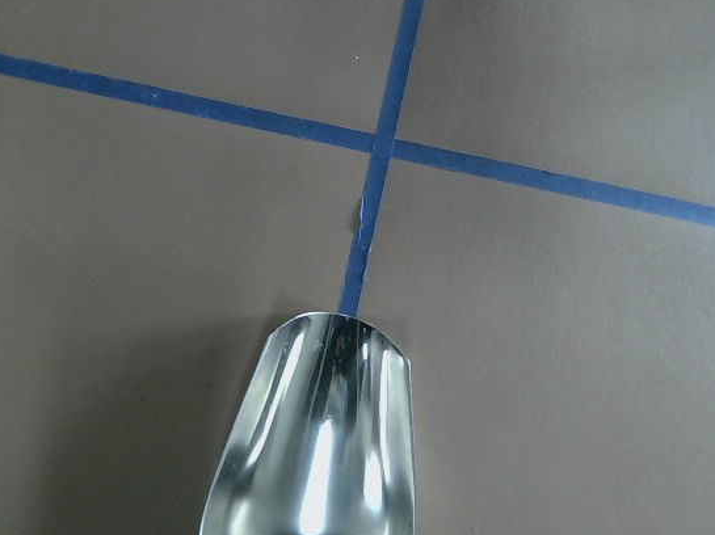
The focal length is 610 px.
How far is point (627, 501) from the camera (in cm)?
31.9
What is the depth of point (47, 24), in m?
0.30
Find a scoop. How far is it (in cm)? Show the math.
Location: (312, 483)
Endpoints: (230, 435), (412, 435)
Span in the image = 412 − 230 = 182 px
Physical span ≈ 9.0 cm
Distance = focal length × physical span / span in the image = 610 × 9.0 / 182 = 30.2 cm
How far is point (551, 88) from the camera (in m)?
0.31
